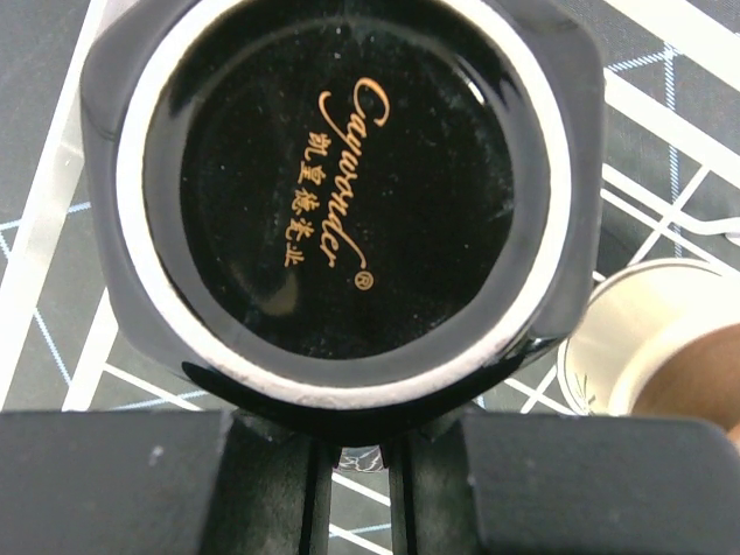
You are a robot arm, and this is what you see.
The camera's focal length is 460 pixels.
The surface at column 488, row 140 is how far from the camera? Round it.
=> 0.07 metres
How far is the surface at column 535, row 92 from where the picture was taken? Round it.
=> 0.07 metres
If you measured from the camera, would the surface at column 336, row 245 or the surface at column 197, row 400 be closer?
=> The surface at column 336, row 245
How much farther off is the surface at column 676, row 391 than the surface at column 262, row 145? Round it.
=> 0.05 metres
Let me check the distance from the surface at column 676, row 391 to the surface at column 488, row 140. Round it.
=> 0.09 metres
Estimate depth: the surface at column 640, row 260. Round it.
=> 0.21 metres
